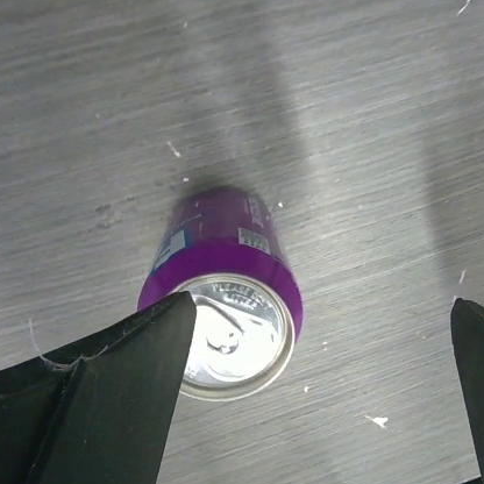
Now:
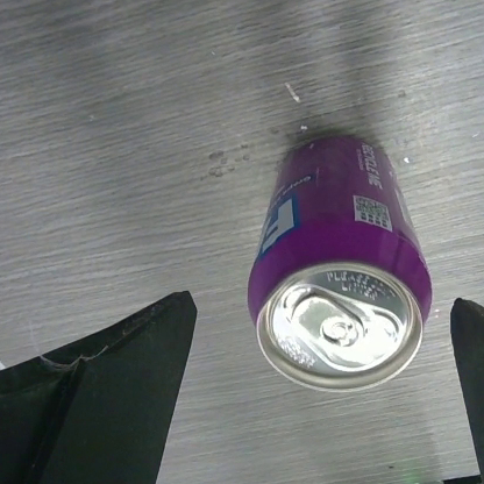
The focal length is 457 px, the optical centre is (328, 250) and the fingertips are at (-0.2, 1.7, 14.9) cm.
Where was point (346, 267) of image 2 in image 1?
[229, 278]
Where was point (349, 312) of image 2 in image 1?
[231, 321]
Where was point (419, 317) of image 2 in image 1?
[292, 328]
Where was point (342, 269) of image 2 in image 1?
[226, 281]
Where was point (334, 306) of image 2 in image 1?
[218, 314]
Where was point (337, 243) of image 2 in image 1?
[223, 258]
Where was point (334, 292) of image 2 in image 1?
[218, 302]
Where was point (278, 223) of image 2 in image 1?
[171, 247]
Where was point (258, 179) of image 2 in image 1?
[145, 229]
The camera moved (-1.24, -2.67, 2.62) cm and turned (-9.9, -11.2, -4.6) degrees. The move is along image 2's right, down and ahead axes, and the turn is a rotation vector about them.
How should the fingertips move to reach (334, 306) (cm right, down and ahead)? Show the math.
In image 1: (218, 314)
Lens distortion: small
Without the rotation = (218, 314) rotated by (9.9, 11.2, 4.6) degrees = (309, 229)
Parallax in y = 229 − 306 = -77 px
Pixels from centre = 229 − 250 = -21 px
Depth = (focal length × move down − pixels from centre × move ahead) ÷ parallax = (457 × (-2.67) − (-21) × 2.62) ÷ (-77) = (-1220.19 − (-55.02)) ÷ (-77) = -1165.17 ÷ (-77) = 15.1 cm
Right of the camera = (x − centre x) × depth ÷ focal length = (334 − 328) × 15.1 ÷ 457 = 0.2 cm
Down from the camera = (y − centre y) × depth ÷ focal length = (306 − 250) × 15.1 ÷ 457 = 1.9 cm
Offset = (right, down, depth) − fingertips = (0.2, 1.9, 15.1) − (-0.2, 1.7, 14.9) = (0.4, 0.2, 0.2) cm
Between the fingers? yes
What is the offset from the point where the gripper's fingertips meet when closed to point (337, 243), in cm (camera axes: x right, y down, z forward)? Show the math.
In image 1: (223, 258)
Lens distortion: small
Without the rotation = (223, 258) rotated by (9.9, 11.2, 4.6) degrees = (316, 174)
Parallax in y = 174 − 243 = -69 px
Pixels from centre = 174 − 250 = -76 px
Depth = (focal length × move down − pixels from centre × move ahead) ÷ parallax = (457 × (-2.67) − (-76) × 2.62) ÷ (-69) = (-1220.19 − (-199.12)) ÷ (-69) = -1021.07 ÷ (-69) = 14.8 cm
Right of the camera = (x − centre x) × depth ÷ focal length = (337 − 328) × 14.8 ÷ 457 = 0.3 cm
Down from the camera = (y − centre y) × depth ÷ focal length = (243 − 250) × 14.8 ÷ 457 = -0.2 cm
Offset = (right, down, depth) − fingertips = (0.3, -0.2, 14.8) − (-0.2, 1.7, 14.9) = (0.5, -1.9, -0.1) cm
Between the fingers? maybe
